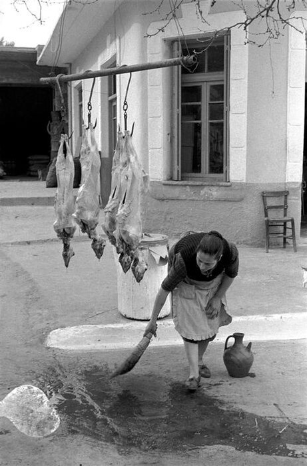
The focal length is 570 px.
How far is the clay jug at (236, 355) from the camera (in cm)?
436.3
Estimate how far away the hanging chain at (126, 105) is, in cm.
388.6
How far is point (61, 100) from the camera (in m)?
4.18
